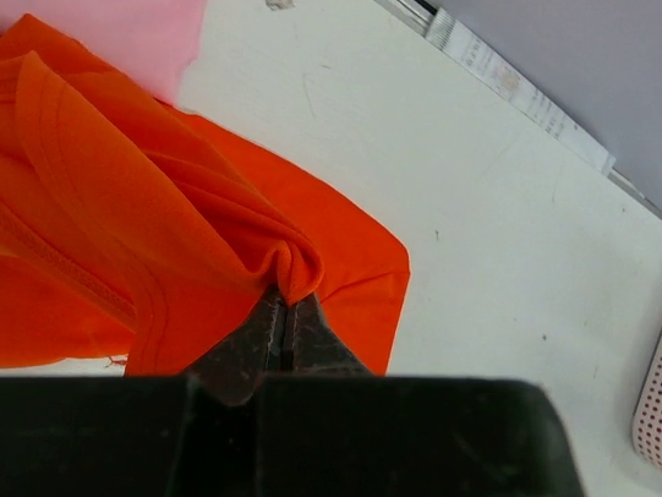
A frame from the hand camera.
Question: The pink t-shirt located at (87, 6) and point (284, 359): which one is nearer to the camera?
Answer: point (284, 359)

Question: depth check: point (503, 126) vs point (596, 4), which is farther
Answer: point (503, 126)

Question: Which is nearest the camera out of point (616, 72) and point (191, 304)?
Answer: point (191, 304)

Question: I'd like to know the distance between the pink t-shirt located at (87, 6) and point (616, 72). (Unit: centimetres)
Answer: 49 centimetres

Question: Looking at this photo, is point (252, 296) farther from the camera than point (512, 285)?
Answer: nope

